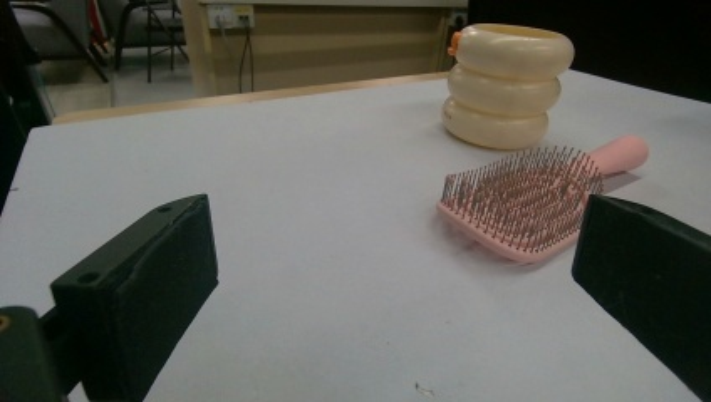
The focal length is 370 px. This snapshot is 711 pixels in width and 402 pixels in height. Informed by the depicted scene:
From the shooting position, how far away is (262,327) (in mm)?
168

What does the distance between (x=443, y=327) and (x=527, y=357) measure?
3.8 centimetres

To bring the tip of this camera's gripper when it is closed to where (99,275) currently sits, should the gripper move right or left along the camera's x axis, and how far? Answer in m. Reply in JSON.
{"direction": "left", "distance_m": 0.050}

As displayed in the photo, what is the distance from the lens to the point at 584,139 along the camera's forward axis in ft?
1.28

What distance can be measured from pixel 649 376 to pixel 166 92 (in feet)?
9.71

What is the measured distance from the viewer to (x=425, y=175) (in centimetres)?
30.2

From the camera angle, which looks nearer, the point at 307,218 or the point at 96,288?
the point at 96,288

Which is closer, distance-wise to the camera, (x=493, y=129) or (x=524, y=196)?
(x=524, y=196)

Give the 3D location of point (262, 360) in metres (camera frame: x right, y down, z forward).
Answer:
(-0.039, 0.068, 0.153)

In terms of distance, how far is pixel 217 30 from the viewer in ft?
4.62

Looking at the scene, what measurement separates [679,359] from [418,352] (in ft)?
0.34

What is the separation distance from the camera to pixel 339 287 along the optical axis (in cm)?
19.1

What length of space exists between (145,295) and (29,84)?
1477 mm

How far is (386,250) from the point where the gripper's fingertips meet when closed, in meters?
0.11

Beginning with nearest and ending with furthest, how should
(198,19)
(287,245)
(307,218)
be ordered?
(287,245) < (307,218) < (198,19)

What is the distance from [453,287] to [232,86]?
1.55 metres

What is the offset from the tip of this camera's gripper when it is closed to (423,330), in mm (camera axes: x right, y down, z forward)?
(22, 59, 59)

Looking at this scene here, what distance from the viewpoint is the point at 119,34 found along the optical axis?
10.052 ft

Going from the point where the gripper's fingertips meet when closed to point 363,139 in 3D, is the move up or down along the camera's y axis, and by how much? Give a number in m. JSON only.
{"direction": "up", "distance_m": 0.061}

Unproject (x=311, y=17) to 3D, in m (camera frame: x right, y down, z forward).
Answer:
(-0.189, -0.783, 1.544)

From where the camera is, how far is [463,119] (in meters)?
0.34

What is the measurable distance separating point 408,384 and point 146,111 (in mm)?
422

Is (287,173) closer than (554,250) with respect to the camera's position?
No

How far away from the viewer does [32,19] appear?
2474 millimetres

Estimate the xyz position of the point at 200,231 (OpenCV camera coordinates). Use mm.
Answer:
(-35, 7, 83)

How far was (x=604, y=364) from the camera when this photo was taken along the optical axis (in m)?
0.16

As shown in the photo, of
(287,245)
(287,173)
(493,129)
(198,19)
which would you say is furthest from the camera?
(198,19)
